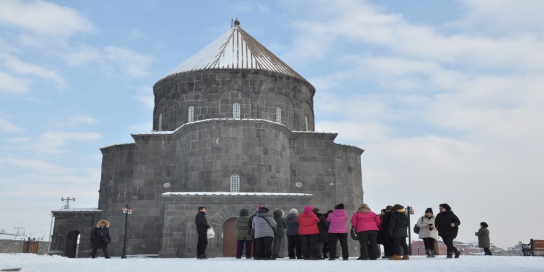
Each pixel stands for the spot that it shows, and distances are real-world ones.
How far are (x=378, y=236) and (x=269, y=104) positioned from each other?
16.3 meters

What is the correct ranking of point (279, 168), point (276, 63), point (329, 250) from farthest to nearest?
point (276, 63) > point (279, 168) > point (329, 250)

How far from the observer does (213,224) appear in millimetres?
23062

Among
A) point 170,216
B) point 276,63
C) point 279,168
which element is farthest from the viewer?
point 276,63

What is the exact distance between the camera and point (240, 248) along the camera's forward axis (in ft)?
50.9

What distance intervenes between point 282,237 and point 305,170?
1381cm

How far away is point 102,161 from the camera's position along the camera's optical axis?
32000 millimetres

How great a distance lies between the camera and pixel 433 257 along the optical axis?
14648 mm

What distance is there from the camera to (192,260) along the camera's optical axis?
1409cm

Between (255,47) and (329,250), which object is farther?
(255,47)

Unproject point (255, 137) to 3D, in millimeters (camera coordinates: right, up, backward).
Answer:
(-890, -84, -27109)

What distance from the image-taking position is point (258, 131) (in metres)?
27.2

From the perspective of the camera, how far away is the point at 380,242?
15547 mm

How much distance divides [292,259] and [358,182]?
18767mm

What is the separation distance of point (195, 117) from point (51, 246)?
461 inches

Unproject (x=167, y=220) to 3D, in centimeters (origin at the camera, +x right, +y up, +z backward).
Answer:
(-485, -393, -2323)

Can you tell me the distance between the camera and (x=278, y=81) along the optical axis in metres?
31.3

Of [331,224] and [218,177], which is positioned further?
[218,177]

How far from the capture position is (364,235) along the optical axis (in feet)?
46.1

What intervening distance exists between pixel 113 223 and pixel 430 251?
66.8 ft

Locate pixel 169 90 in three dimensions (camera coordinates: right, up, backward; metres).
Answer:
(-6.62, 2.92, -32.12)

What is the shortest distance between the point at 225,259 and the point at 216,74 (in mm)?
17693
